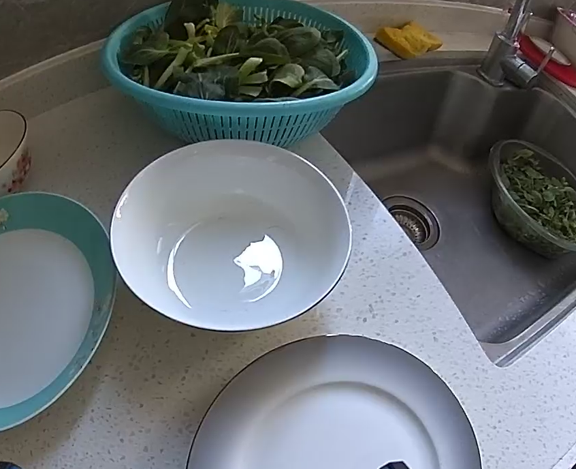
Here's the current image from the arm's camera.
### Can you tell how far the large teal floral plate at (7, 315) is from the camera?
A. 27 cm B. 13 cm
A

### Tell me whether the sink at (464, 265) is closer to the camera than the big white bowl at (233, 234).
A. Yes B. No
B

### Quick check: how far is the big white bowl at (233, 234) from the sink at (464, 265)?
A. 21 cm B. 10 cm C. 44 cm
C

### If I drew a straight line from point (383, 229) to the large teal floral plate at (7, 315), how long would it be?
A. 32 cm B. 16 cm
A

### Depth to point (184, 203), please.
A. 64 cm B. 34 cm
B

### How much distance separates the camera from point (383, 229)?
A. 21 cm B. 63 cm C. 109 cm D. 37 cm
D

